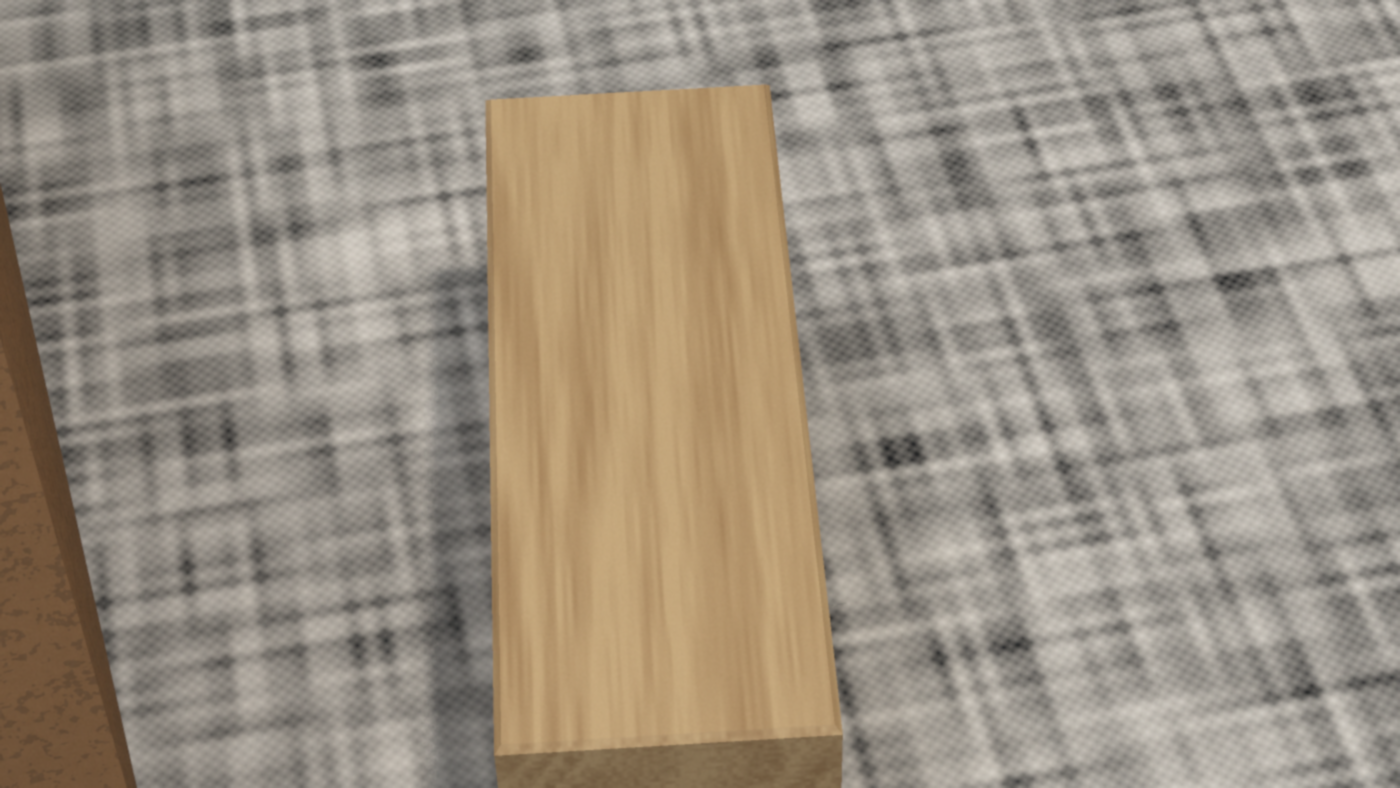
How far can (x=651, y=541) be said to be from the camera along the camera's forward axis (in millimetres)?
509

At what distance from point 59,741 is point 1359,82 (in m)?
0.366

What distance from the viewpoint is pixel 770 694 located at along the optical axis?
1.596ft

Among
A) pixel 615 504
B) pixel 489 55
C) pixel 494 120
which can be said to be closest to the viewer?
pixel 615 504

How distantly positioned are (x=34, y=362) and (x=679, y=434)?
5.68 inches

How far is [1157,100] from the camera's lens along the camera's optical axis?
2.300 ft

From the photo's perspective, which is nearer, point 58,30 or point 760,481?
point 760,481

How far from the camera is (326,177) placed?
2.261ft

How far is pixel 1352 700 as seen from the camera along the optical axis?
1.904 feet

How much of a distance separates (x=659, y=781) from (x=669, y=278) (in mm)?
107

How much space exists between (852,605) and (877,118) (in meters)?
0.148

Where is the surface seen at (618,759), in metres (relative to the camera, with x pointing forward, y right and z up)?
(0.483, -0.013, -0.060)

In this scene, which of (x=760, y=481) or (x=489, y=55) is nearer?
(x=760, y=481)

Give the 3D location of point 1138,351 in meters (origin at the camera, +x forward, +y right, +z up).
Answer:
(0.646, 0.096, 0.009)

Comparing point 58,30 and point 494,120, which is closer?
point 494,120

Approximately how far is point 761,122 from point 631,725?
148 mm

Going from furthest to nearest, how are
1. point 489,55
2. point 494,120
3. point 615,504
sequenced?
point 489,55
point 494,120
point 615,504

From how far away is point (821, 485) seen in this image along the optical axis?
0.621 m

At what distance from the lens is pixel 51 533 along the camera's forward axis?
449 mm

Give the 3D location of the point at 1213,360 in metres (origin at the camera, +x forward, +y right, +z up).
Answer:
(0.643, 0.112, 0.007)

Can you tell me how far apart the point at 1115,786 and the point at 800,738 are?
0.355 ft

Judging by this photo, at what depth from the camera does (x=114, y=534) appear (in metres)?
0.616

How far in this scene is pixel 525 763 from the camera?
483 millimetres
